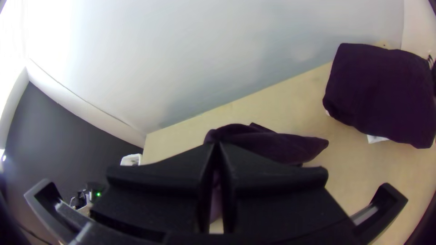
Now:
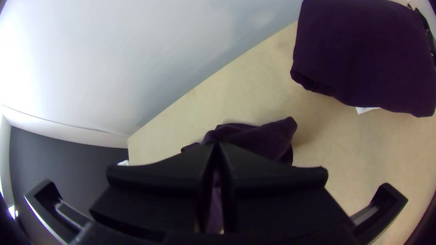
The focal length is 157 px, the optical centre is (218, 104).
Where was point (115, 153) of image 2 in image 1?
[125, 146]
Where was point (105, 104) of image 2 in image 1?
[136, 95]
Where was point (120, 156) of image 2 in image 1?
[129, 150]
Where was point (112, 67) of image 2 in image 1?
[158, 62]
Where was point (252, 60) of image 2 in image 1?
[289, 87]
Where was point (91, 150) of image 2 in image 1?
[103, 135]
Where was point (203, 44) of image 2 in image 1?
[247, 66]
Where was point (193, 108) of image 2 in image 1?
[227, 118]
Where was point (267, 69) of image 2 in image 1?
[301, 97]
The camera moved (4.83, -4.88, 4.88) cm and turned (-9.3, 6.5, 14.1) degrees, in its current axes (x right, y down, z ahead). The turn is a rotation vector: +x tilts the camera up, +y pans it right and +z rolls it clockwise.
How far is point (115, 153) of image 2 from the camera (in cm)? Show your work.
Same point in image 1: (125, 146)
Lens distortion: too large to triangulate
Depth by eye ≈ 144.3 cm
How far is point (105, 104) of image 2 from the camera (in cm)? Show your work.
Same point in image 1: (136, 95)
Lens distortion: too large to triangulate
Depth by eye ≈ 66.9 cm
